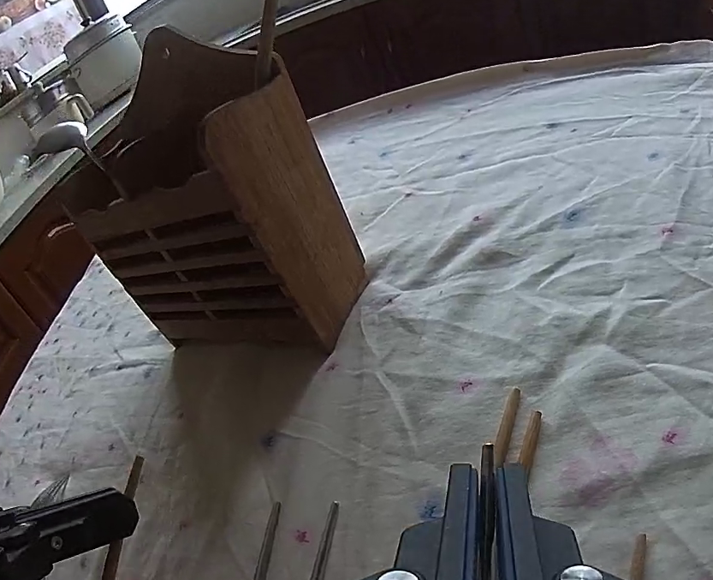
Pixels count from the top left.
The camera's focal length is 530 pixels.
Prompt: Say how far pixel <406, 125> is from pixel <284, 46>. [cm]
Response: 93.7

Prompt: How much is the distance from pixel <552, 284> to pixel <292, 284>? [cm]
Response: 12.8

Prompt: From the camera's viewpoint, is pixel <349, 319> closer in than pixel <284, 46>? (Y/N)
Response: Y

